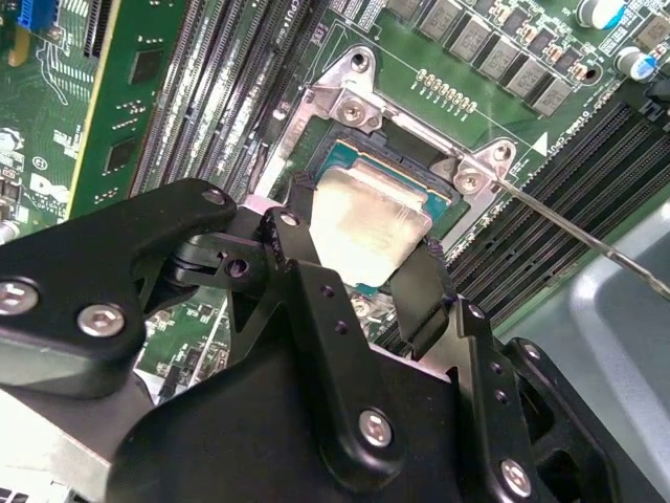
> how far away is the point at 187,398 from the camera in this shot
Around 0.061 metres.
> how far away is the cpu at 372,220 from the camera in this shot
Around 0.143 metres.
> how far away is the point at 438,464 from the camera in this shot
Around 0.070 metres.
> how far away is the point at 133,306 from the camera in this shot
Around 0.064 metres.
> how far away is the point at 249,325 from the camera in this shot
Around 0.100 metres.
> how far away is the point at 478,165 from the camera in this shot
Around 0.138 metres.
